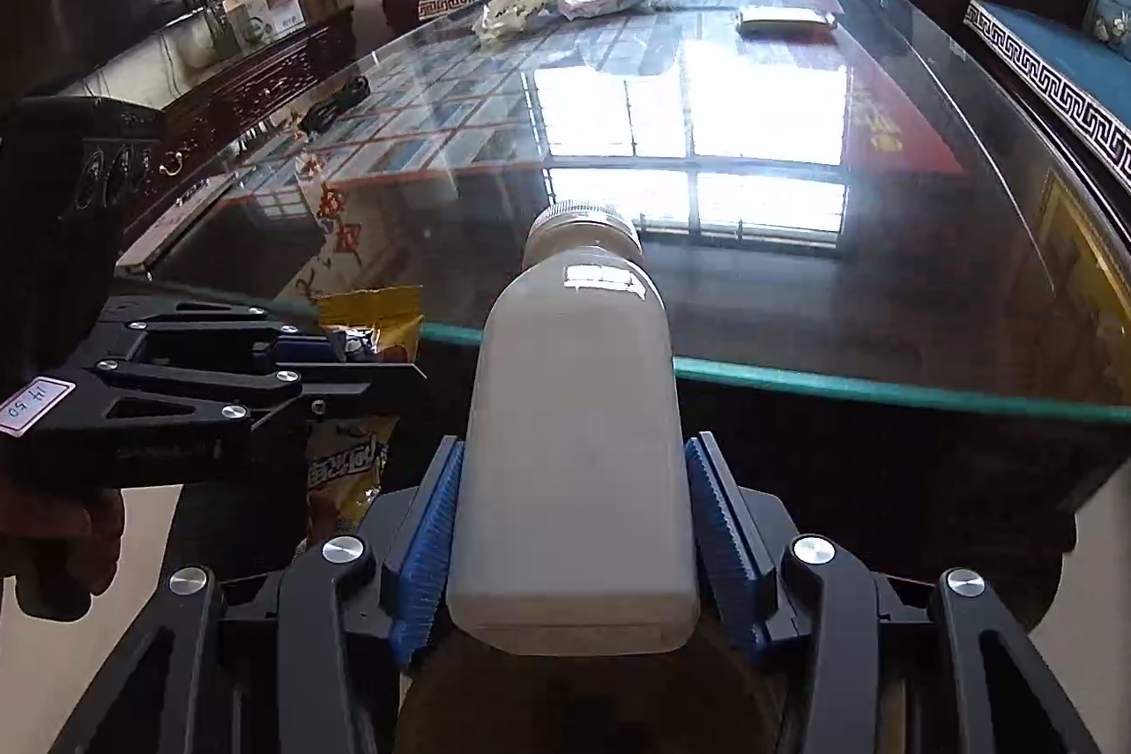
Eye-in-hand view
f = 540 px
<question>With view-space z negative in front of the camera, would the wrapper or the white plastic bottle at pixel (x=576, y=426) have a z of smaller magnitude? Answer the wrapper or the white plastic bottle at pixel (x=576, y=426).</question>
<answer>the white plastic bottle</answer>
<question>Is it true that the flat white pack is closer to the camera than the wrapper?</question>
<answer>no</answer>
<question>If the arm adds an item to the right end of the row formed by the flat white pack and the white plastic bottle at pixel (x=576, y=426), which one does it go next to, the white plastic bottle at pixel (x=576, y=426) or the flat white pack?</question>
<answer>the flat white pack</answer>
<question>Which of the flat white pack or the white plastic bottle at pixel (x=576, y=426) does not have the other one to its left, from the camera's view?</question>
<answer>the white plastic bottle</answer>
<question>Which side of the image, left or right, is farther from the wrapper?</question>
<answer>right</answer>
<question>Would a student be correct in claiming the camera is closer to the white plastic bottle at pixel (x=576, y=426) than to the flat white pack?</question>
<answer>yes</answer>
